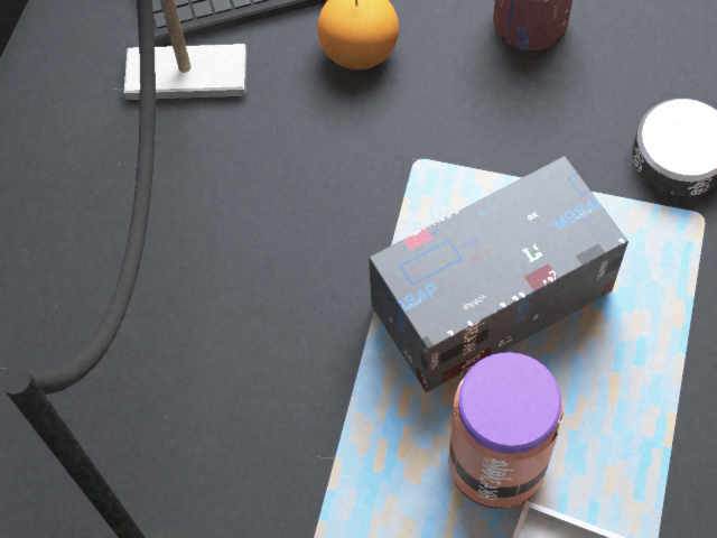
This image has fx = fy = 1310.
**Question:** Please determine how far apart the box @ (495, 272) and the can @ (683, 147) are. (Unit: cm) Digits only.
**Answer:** 23.7

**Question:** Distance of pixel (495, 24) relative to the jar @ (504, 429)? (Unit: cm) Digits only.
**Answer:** 46.8

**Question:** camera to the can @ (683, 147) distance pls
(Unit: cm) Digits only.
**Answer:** 114.1

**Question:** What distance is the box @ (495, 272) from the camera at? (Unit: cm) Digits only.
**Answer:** 102.6

